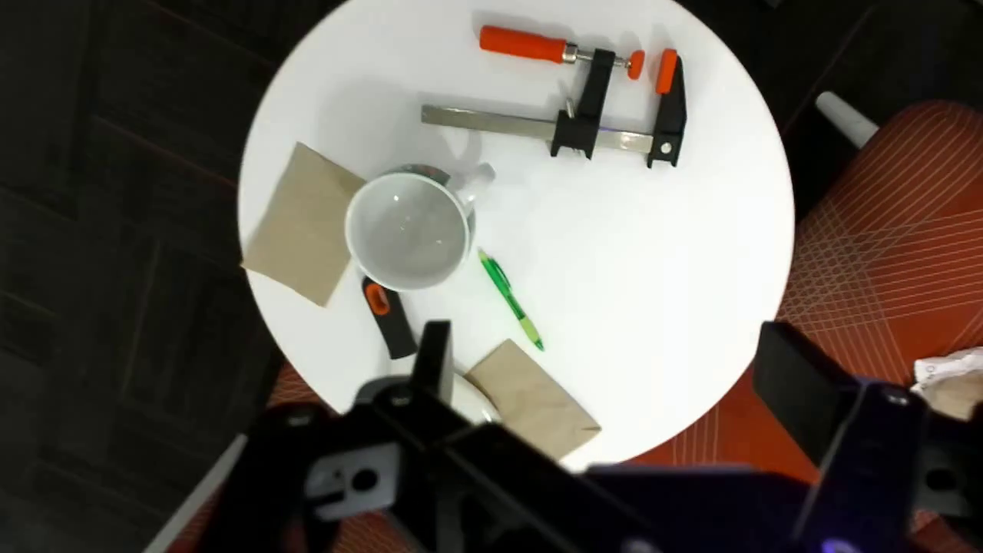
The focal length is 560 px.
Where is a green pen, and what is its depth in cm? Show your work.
Pixel: (510, 298)
Edge pixels: (481, 249), (543, 349)
Apparent span = sqrt((543 - 481)^2 + (349 - 249)^2) = 118 px
Real span: about 14.1 cm
Depth = focal length * real span / apparent span = 560 * 14.1 / 118 = 66.9 cm
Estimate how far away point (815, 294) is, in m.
0.86
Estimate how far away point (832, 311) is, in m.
0.86
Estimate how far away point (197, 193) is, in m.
1.37
